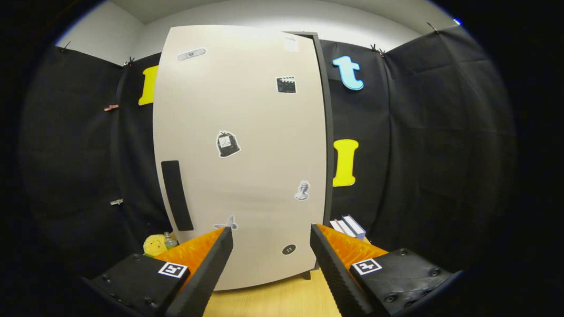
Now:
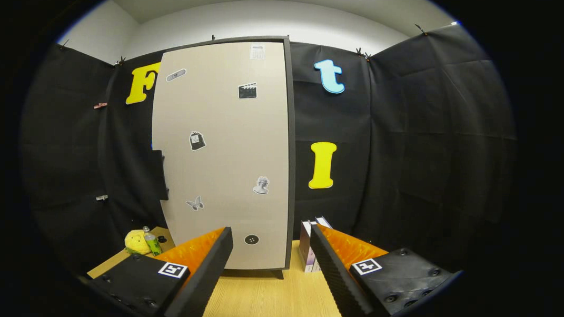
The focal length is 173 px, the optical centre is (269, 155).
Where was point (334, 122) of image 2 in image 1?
[355, 119]
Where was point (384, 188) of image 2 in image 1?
[404, 185]
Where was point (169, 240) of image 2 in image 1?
hidden
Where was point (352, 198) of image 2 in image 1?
[372, 197]
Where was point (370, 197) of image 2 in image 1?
[390, 195]
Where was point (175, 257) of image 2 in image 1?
on the gripper
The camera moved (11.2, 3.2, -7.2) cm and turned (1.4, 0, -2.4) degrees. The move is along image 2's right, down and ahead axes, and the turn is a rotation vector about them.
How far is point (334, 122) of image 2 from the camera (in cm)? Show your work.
In image 1: (355, 119)
Lens distortion: too large to triangulate
Depth ≈ 94.5 cm
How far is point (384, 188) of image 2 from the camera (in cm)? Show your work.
In image 1: (404, 185)
Lens distortion: too large to triangulate
Depth ≈ 86.9 cm
